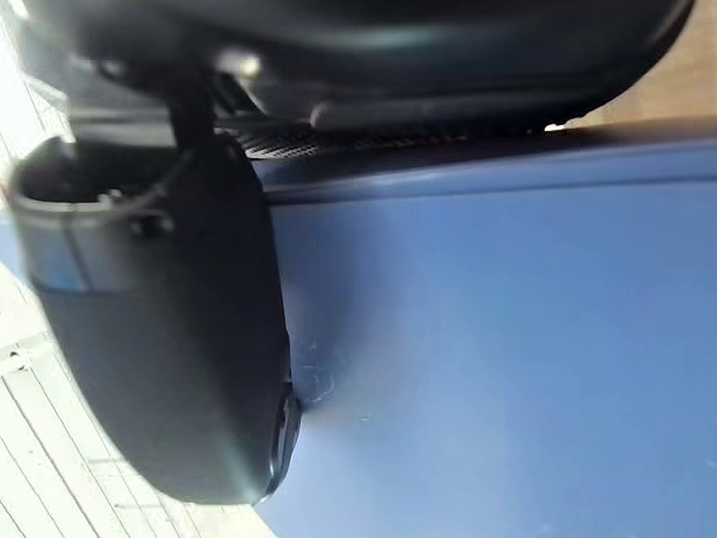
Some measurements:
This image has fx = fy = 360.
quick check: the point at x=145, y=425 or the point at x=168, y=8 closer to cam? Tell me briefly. I'd say the point at x=168, y=8.
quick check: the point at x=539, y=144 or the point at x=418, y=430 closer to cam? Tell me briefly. I'd say the point at x=539, y=144.
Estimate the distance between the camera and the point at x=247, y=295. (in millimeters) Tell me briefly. About 62mm.
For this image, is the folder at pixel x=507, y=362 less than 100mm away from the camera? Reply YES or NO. YES
